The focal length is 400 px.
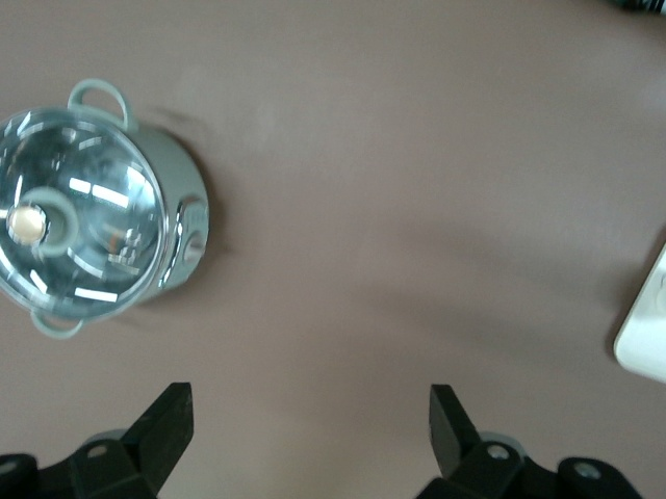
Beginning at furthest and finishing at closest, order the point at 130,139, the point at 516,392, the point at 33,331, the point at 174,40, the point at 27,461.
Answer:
the point at 33,331
the point at 516,392
the point at 174,40
the point at 130,139
the point at 27,461

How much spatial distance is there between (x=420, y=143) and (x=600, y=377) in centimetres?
42.7

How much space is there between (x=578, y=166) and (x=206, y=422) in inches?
26.10

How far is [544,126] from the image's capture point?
524 millimetres

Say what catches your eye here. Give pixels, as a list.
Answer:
- glass lid [73,222]

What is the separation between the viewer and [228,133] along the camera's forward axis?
55.6 cm

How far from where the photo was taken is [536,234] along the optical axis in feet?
1.804

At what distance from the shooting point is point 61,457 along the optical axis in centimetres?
67.3

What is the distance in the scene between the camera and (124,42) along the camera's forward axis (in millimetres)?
544

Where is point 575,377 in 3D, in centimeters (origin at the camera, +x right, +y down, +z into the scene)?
(34.9, 18.1, 58.3)

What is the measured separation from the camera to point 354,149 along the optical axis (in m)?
0.548

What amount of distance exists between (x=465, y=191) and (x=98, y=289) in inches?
19.61

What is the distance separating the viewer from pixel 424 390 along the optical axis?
604 millimetres

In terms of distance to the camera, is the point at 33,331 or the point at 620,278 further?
the point at 33,331

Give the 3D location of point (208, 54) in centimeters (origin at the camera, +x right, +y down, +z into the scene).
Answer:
(-17.2, -26.9, 53.9)

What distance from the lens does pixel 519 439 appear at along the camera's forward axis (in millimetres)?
606

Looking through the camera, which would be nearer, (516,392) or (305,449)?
(516,392)

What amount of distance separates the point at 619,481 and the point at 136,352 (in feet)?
2.176
